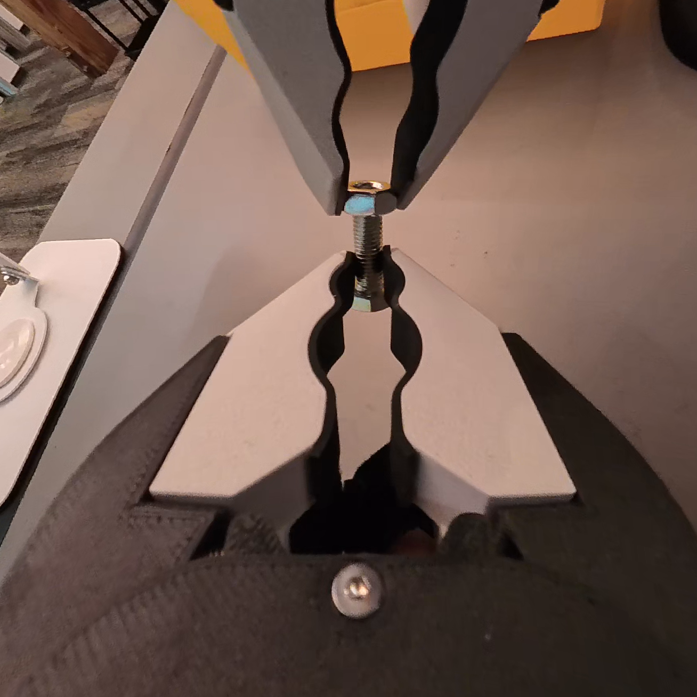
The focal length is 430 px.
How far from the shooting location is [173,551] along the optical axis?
2.50 inches

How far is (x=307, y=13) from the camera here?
77 mm

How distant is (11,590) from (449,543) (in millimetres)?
56

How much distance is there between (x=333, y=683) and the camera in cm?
4.9

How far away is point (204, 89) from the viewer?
0.403 metres

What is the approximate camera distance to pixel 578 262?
18.8 centimetres

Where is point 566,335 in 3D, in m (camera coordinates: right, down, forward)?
(0.096, -0.008, 0.183)

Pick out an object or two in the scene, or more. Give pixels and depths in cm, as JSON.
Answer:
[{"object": "yellow bin", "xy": [375, 2], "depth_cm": 23.4}, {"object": "hex nut", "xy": [369, 202], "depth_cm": 12.2}, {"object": "grey table", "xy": [662, 305], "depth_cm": 16.8}, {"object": "small steel bolt", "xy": [367, 257], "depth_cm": 13.6}]

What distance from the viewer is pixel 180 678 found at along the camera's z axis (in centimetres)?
5.0

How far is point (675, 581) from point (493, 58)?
102mm

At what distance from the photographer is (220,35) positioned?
0.982 feet

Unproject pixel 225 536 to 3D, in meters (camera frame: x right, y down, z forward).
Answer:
(-0.017, 0.026, 0.067)

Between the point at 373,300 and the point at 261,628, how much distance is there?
108mm

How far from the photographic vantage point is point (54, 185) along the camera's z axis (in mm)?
2266
